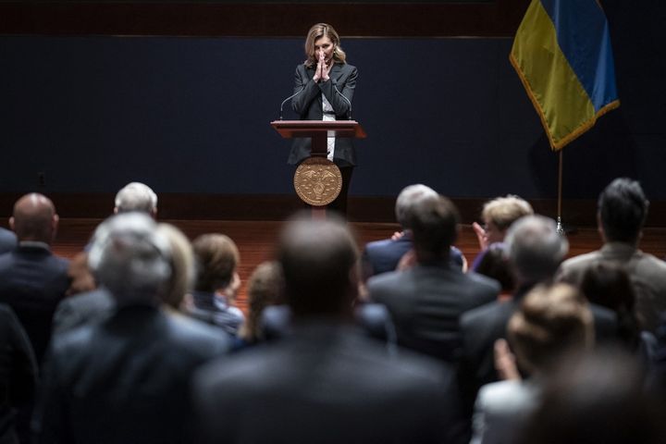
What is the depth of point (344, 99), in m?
11.70
